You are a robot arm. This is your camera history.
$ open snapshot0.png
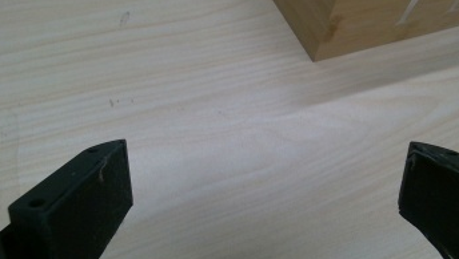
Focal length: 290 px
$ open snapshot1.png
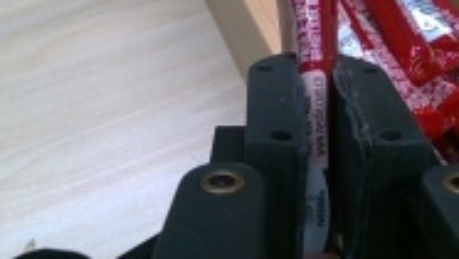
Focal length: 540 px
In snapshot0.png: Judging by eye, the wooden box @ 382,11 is 7 inches from the camera.
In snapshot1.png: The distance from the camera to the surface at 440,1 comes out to 8 inches.
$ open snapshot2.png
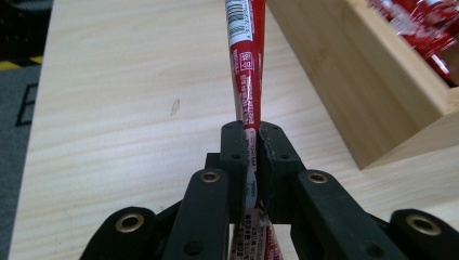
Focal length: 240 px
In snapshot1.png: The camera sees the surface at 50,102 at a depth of 11 inches.
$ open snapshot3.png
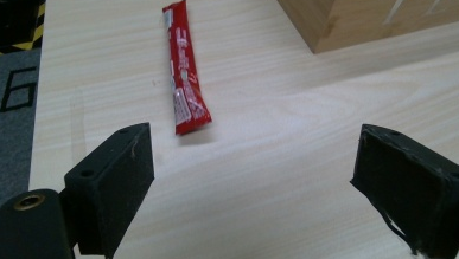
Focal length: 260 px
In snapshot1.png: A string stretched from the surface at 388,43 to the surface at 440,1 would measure 1 inch.
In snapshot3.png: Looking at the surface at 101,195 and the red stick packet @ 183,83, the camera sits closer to the surface at 101,195.
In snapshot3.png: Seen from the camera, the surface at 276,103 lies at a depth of 8 inches.
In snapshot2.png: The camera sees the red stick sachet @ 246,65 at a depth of 4 inches.
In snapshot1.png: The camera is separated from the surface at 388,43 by 8 inches.
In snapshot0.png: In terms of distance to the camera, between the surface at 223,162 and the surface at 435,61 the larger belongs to the surface at 435,61.
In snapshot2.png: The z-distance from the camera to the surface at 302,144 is 7 inches.
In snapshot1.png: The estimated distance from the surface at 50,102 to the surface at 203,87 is 3 inches.
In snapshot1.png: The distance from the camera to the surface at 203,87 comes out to 11 inches.
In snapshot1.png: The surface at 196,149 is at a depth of 10 inches.
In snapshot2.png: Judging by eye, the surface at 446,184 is 7 inches from the camera.
